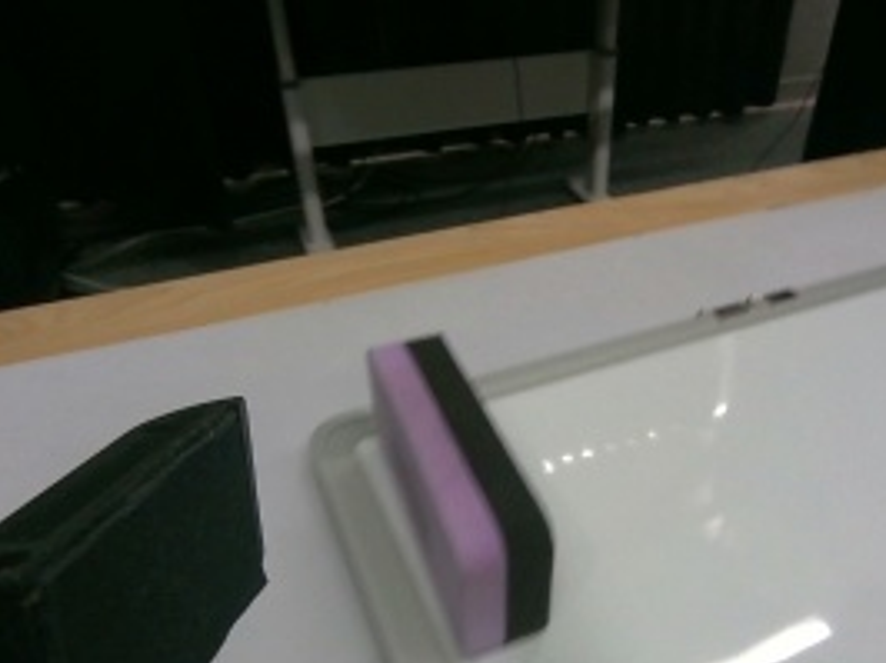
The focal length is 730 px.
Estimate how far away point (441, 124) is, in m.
1.741
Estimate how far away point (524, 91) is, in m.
1.772
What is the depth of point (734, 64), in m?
2.468
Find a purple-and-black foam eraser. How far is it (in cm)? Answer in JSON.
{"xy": [484, 528], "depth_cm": 19.5}
